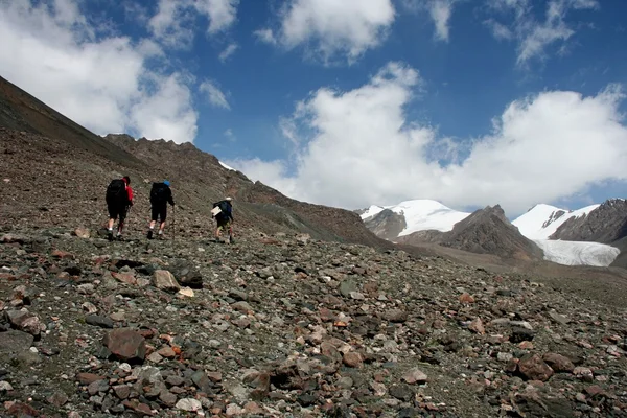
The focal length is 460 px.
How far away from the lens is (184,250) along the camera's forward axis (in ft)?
39.0

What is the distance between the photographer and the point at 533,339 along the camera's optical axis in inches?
384

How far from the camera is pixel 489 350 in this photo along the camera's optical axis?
8.96 metres

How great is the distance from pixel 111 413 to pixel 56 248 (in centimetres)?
580

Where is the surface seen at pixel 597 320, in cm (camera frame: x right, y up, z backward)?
(765, -300, -1234)

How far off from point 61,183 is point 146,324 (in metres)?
18.6

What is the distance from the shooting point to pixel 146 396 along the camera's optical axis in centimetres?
523

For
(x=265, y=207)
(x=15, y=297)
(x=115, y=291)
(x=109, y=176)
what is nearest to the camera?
(x=15, y=297)

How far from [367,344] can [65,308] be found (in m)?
5.07

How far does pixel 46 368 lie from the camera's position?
5.20 meters

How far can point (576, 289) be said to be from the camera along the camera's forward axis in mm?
21984

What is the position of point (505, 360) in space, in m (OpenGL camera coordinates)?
(3.58, -2.82, -8.54)

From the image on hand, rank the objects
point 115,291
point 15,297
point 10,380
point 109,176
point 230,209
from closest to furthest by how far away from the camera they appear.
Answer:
point 10,380 < point 15,297 < point 115,291 < point 230,209 < point 109,176

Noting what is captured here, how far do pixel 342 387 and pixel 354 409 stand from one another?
0.54m

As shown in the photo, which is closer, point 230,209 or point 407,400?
point 407,400

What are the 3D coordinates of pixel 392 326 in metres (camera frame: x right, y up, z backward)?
(1.63, -2.44, -9.48)

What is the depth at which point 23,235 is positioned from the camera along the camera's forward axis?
10109mm

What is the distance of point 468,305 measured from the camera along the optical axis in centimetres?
1155

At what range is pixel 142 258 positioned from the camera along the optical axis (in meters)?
10.1

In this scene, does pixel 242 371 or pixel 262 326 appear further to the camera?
pixel 262 326

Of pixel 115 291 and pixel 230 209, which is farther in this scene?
pixel 230 209

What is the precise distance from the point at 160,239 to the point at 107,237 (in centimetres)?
184

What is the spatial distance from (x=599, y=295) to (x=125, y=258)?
25305mm
